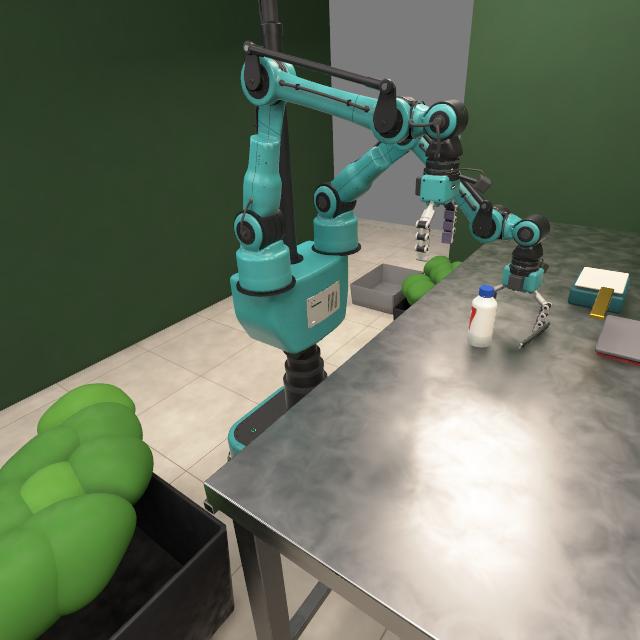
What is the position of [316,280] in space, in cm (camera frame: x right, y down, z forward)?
(-1.1, -12.0, 134.4)

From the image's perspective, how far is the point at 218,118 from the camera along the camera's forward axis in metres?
2.949

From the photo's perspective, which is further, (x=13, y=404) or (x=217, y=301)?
(x=217, y=301)

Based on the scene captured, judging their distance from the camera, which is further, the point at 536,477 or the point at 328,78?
the point at 328,78

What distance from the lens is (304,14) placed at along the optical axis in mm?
3339

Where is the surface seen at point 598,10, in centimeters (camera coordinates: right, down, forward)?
(154.5, -171.6, 245.2)

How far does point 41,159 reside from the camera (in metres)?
2.174

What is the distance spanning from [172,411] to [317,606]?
1330 millimetres

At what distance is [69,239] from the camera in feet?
7.791

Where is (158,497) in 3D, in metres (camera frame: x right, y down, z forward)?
(-0.515, 0.566, 1.410)

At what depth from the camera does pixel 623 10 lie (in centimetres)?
239.3

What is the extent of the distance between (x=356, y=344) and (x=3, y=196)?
1980mm

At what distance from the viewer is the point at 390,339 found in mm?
1133

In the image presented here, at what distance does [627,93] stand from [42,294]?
11.237 feet

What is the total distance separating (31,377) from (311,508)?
2301 millimetres

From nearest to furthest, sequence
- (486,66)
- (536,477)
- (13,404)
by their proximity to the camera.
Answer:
(536,477), (13,404), (486,66)

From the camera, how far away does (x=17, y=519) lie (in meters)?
1.040

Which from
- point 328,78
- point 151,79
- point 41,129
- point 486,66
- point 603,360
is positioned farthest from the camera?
point 328,78

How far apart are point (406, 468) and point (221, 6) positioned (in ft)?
10.104

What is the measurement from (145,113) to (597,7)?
259.9cm

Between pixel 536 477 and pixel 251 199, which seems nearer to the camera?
pixel 536 477

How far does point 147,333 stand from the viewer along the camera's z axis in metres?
2.922

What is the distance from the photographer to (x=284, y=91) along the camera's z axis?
0.947 meters
